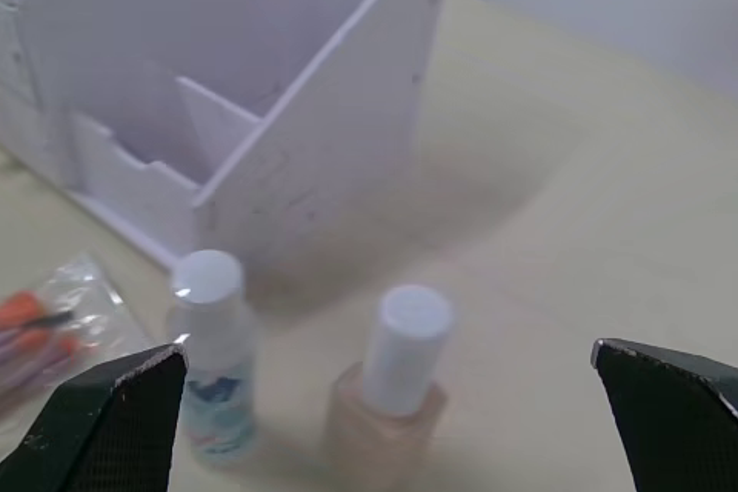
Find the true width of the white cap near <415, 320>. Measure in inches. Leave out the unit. 0.8
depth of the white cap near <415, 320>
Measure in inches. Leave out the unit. 7.3
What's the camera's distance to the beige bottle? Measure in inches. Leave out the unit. 8.2
